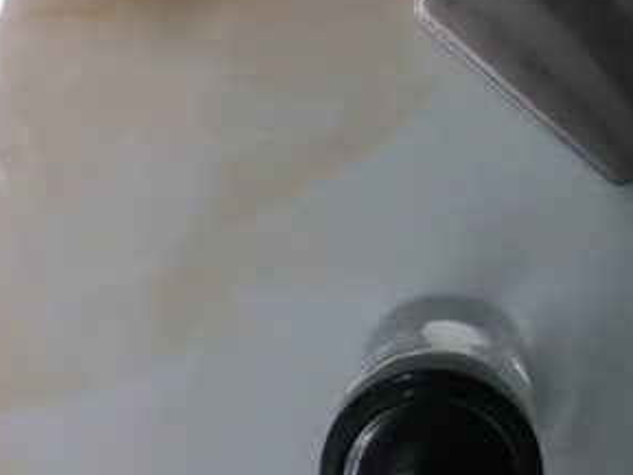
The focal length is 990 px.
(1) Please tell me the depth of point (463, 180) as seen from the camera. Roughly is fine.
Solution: 38 cm
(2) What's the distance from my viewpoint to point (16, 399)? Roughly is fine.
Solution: 42 cm
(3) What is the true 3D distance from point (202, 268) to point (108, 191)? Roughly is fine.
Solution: 5 cm
